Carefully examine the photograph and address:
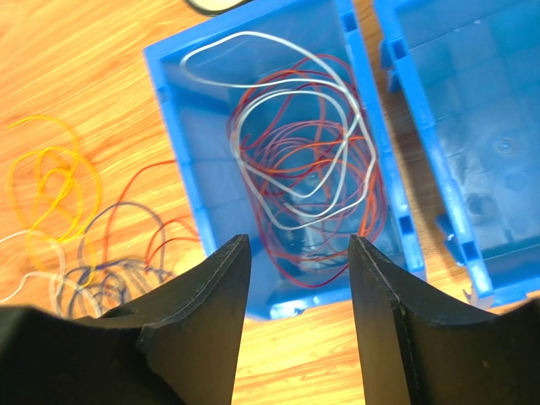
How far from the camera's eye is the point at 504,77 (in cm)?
29.4

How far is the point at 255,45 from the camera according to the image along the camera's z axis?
280mm

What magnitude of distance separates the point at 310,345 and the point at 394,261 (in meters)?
0.129

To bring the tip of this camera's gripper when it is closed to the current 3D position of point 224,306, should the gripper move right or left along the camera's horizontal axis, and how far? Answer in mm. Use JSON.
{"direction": "left", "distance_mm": 24}

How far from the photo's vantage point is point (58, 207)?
45.0cm

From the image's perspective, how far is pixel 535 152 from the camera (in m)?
0.294

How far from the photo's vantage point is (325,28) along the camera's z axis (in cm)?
27.7

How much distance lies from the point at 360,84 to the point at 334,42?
9.8 centimetres

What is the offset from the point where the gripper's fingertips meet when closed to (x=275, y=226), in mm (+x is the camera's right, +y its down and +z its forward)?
(-5, 8, 219)

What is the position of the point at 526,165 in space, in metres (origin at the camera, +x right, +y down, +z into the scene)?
(0.225, -0.032, 0.297)

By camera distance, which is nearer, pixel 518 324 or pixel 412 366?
pixel 518 324

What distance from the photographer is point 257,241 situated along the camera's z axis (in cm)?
34.5

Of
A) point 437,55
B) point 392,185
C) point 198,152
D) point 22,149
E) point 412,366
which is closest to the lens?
point 412,366

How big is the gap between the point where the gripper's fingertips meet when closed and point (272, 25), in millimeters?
178

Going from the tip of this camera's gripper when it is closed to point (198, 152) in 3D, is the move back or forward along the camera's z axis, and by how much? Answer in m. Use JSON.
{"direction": "forward", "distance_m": 0.135}

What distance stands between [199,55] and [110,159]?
204 millimetres

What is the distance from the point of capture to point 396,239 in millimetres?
333

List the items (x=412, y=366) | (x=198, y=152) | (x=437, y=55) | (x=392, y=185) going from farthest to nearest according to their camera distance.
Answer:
1. (x=437, y=55)
2. (x=198, y=152)
3. (x=392, y=185)
4. (x=412, y=366)

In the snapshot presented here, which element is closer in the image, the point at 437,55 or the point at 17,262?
the point at 437,55

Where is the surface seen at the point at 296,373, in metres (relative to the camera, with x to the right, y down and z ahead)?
(0.029, 0.184, 0.387)

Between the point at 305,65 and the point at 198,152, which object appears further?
the point at 305,65

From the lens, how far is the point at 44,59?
1.418 feet

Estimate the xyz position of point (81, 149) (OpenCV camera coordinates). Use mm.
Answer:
(-214, -60, 432)

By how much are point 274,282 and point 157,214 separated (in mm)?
155

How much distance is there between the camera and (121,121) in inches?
16.25

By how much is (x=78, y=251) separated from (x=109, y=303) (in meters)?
0.073

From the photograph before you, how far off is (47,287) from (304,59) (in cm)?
41.2
